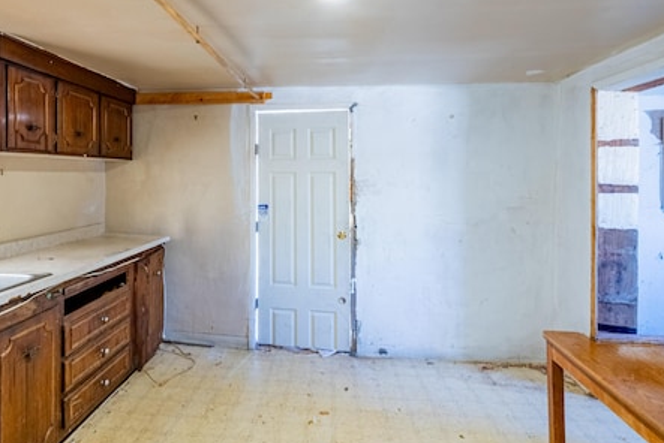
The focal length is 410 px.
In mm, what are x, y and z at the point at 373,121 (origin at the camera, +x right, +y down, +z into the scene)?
(326, -824, 3350)

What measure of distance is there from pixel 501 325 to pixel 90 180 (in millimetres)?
3574

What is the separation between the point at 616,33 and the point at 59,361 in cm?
333

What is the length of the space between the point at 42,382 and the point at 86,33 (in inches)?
69.2

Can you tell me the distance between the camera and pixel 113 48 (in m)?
2.16

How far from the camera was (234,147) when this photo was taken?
133 inches

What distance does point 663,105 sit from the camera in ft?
11.7

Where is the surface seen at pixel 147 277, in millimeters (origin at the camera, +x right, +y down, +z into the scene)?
(-1425, 426, 3062)

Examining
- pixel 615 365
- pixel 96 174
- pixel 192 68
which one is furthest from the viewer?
pixel 96 174

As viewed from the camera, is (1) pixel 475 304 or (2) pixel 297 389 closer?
(2) pixel 297 389

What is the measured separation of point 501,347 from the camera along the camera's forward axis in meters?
3.54

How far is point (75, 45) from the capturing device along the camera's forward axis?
2.09 meters

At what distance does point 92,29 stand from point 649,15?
2621mm

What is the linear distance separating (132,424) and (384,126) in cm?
270

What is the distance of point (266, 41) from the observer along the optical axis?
6.98 ft

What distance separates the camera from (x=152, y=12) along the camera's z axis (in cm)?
167

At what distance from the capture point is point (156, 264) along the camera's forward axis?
10.6ft

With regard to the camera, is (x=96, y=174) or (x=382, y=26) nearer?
(x=382, y=26)

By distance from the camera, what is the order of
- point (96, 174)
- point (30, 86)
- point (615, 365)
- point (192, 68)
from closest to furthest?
point (615, 365), point (30, 86), point (192, 68), point (96, 174)

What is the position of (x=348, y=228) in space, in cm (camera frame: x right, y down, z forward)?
(12, 4, 345)

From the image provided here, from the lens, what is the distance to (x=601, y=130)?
3014 millimetres

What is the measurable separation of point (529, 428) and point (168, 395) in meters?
2.22

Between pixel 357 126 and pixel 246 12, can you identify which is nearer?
pixel 246 12
